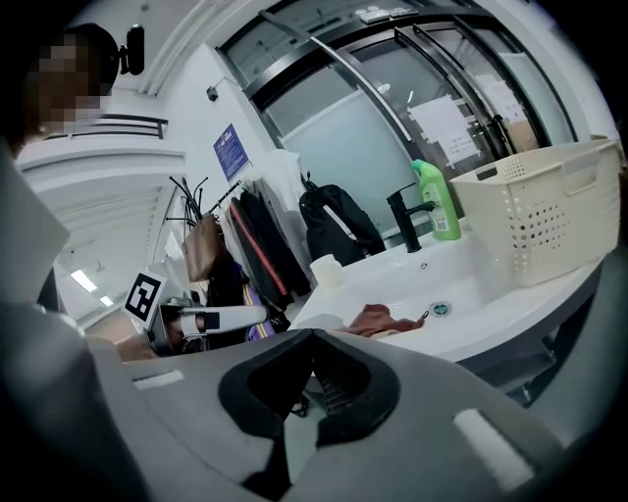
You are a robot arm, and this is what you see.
Estimate depth: the spot at x=236, y=250. Use inches. Round it. Spell it out. thirty-two inches
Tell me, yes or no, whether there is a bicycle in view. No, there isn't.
What depth would a depth sensor at the camera report for the red towel at x=378, y=319 (inches)? Round it. Spell it out. fourteen inches
Quick sanity check: the spot at x=379, y=225 more than 30 inches out from the camera? (Y/N) Y
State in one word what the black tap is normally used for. Water
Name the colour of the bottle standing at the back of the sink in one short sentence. The bottle is green.
